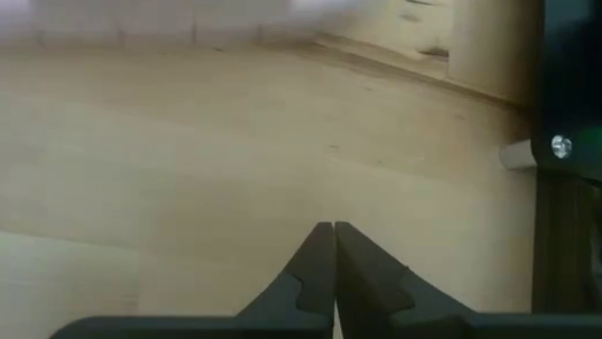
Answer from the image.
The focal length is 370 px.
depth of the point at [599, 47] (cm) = 15.4
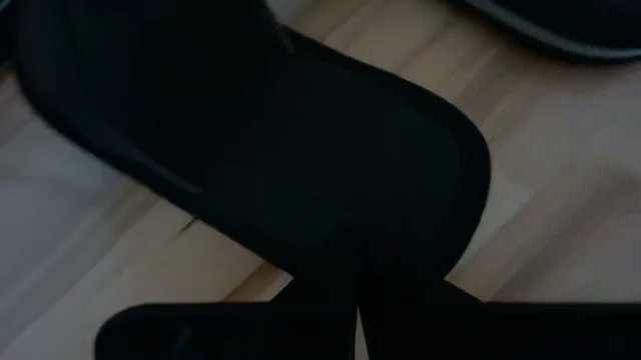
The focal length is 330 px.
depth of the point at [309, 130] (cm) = 13.9
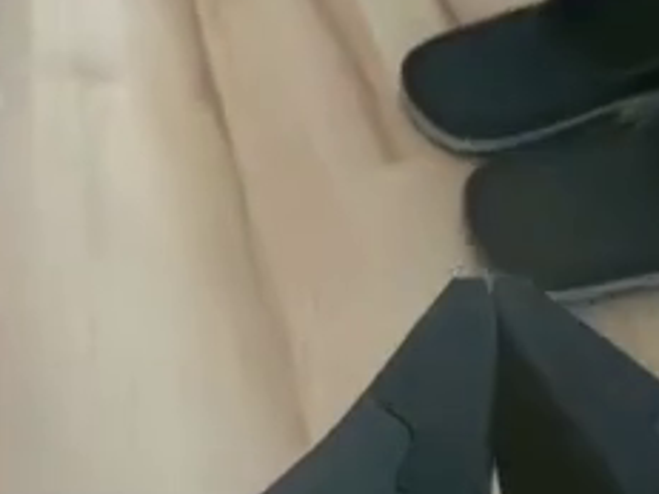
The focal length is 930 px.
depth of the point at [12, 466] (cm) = 37.9
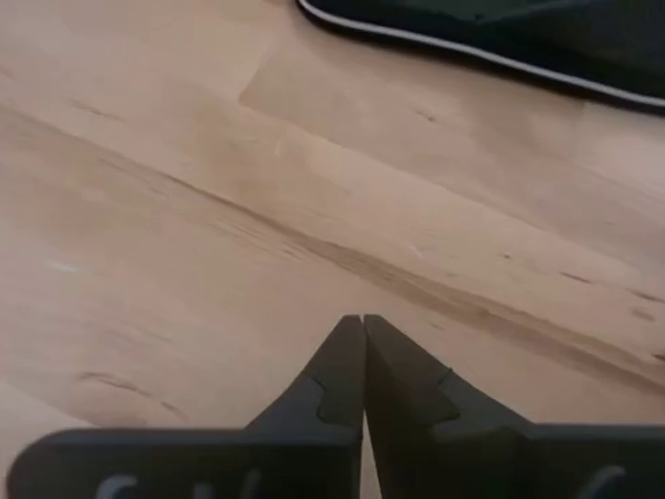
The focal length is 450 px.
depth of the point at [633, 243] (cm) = 19.2
